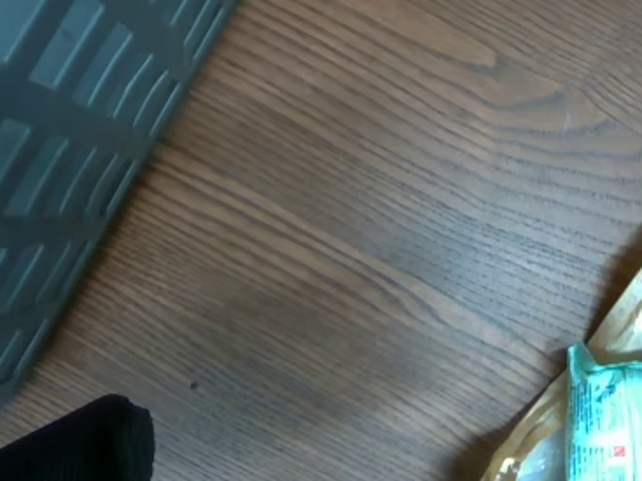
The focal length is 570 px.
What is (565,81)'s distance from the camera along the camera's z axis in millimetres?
277

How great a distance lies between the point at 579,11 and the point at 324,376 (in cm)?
23.0

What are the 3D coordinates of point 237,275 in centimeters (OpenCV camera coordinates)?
(-4.0, 1.7, 29.0)

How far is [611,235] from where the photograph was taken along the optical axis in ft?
0.901

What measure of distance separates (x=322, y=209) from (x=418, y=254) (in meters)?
0.053

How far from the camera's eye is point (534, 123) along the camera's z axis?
10.96 inches

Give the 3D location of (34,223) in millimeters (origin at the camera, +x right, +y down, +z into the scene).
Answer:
(-94, -6, 208)

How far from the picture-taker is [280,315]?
0.946ft

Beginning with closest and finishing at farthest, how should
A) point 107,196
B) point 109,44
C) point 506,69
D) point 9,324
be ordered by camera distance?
point 109,44 < point 9,324 < point 107,196 < point 506,69

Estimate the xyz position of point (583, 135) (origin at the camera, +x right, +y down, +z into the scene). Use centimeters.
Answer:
(13.6, -5.5, 27.6)

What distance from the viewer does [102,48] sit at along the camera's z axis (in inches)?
7.22

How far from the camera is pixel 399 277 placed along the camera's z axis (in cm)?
28.4

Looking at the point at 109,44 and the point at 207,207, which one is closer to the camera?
the point at 109,44

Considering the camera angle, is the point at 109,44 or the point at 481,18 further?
the point at 481,18

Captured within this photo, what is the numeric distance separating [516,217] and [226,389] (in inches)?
6.60

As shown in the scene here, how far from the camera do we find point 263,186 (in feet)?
0.948

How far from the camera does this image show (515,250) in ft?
0.915

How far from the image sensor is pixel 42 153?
0.612 feet

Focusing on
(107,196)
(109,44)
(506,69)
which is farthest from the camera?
(506,69)

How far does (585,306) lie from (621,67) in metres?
0.128

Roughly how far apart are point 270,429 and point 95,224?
12.5 centimetres

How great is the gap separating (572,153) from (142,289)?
0.741 feet
